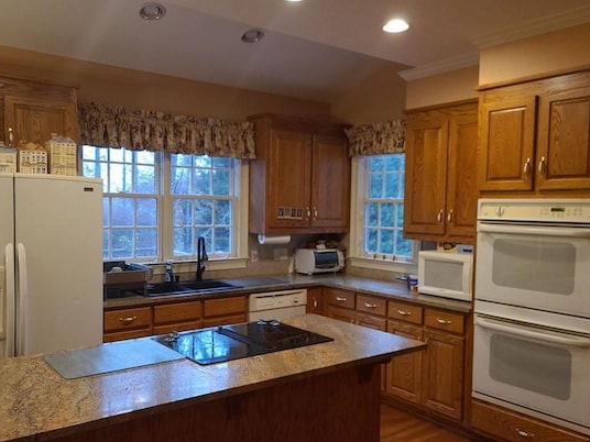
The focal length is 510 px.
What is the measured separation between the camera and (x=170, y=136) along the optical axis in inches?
157

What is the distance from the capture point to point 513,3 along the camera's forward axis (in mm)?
2620

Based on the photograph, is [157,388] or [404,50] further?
[404,50]

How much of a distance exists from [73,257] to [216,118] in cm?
197

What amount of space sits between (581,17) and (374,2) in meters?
1.12

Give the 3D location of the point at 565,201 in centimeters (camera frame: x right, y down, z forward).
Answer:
(146, -10, 278)

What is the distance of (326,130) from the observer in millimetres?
4671

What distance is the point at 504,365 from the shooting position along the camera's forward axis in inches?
120

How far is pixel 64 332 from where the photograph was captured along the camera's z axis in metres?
2.80

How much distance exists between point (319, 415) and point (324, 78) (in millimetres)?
3292

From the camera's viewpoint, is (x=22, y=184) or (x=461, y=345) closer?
(x=22, y=184)

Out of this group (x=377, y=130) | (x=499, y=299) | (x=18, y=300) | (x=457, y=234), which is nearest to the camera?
(x=18, y=300)

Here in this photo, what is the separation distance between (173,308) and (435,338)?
1.82m

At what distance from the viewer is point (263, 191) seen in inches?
172

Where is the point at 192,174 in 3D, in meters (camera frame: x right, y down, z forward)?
(-0.88, -0.40, 4.32)

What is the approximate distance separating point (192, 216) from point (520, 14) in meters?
2.83

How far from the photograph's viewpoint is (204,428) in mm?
1863

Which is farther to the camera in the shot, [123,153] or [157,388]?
[123,153]

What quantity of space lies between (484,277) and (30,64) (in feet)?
10.9

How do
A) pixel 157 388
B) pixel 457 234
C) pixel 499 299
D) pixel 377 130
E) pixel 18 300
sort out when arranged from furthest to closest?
pixel 377 130 → pixel 457 234 → pixel 499 299 → pixel 18 300 → pixel 157 388

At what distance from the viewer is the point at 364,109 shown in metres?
4.75

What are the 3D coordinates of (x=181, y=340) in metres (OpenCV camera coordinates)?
(-0.51, 0.53, 2.23)

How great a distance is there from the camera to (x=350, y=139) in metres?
4.76
